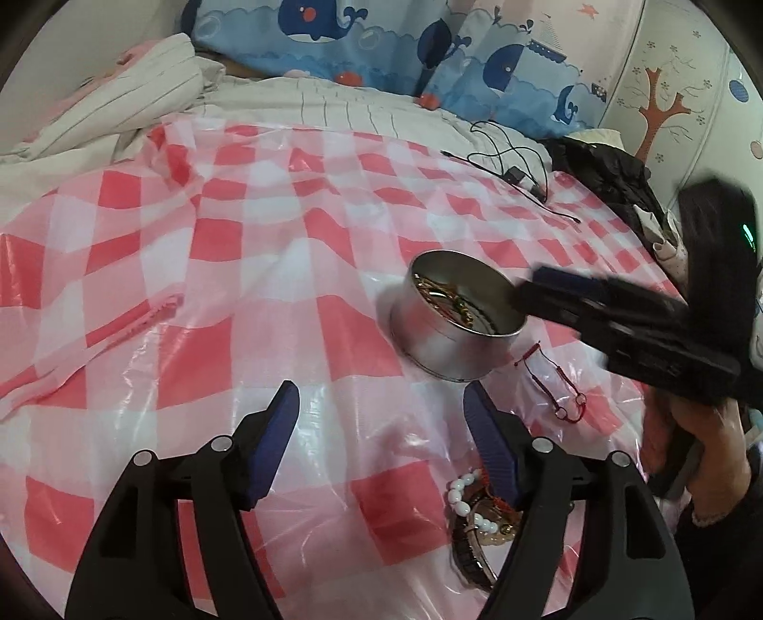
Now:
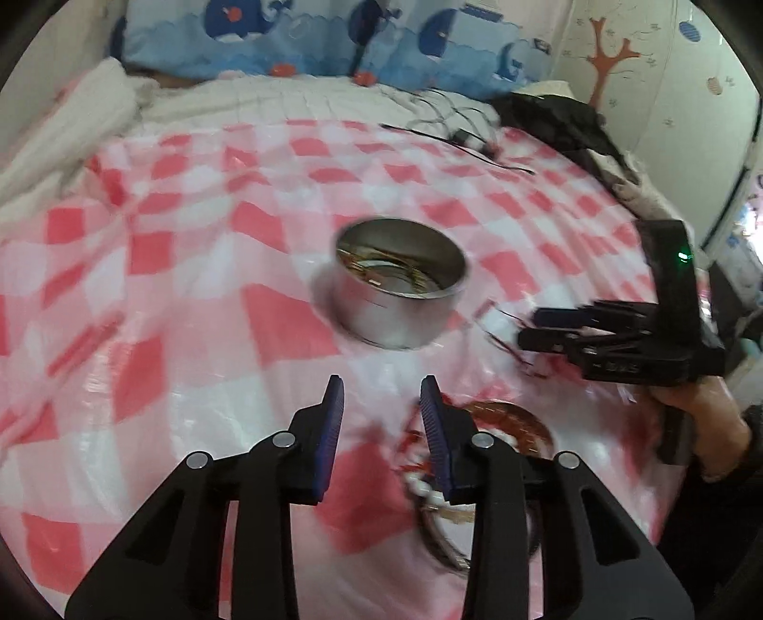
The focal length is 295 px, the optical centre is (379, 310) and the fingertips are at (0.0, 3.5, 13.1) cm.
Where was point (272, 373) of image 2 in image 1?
[341, 385]
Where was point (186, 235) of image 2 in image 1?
[254, 229]
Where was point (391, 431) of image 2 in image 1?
[442, 454]
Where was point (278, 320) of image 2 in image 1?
[348, 334]
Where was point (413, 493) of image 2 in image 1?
[454, 513]
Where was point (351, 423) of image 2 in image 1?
[405, 442]
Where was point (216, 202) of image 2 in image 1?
[285, 202]
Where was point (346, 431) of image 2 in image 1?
[402, 449]
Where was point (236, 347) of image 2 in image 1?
[306, 354]
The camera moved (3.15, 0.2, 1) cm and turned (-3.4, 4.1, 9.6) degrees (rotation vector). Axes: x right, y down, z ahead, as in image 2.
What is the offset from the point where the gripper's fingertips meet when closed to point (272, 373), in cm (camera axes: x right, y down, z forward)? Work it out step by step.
Match in image 1: (341, 385)
Lens distortion: too large to triangulate
Depth ≈ 15.0 cm
Right of the camera ≈ -5.8 cm
Down from the camera ≈ 3.4 cm
From the fingertips = (right, down, depth) - fingertips = (-5.8, 3.4, 15.0) - (0.0, 3.5, 13.1) = (-5.8, -0.1, 1.9) cm
Between the fingers? no
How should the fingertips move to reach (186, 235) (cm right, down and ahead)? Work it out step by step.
Match in image 1: (254, 229)
Lens distortion: too large to triangulate
Depth ≈ 20.7 cm
Right of the camera ≈ -16.5 cm
Down from the camera ≈ -6.4 cm
From the fingertips = (right, down, depth) - fingertips = (-16.5, -6.4, 20.7) - (0.0, 3.5, 13.1) = (-16.5, -9.9, 7.6) cm
Between the fingers? no
